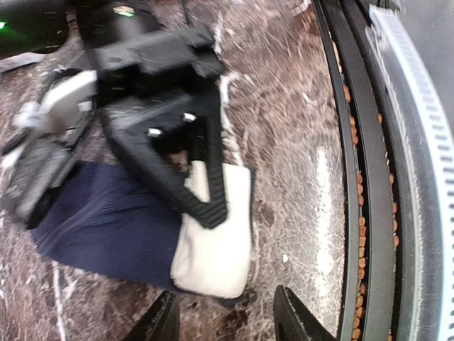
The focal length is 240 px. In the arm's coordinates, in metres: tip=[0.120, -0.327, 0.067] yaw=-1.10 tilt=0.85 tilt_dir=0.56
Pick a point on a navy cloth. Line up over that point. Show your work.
Navy cloth: pixel (108, 226)
Going straight down, the gripper lands at: (234, 293)
Error right in the picture ≈ -0.091 m
Error up in the picture ≈ 0.042 m
Picture right, in the arm's axes = (cos(yaw), sin(yaw)) = (cos(-1.10), sin(-1.10)) = (0.454, -0.891)
Picture up, in the arm's axes = (-sin(yaw), cos(yaw)) = (0.891, 0.454)
Move = error right × picture right + error up × picture up = -0.091 × (0.454, -0.891) + 0.042 × (0.891, 0.454) = (-0.004, 0.100) m
Goal = tip + move = (0.120, -0.327) + (-0.004, 0.100) = (0.116, -0.227) m
Length of the move = √((-0.004)² + 0.100²) = 0.100 m
Already lined up (within 0.02 m)? 0.100 ≥ 0.02, so no
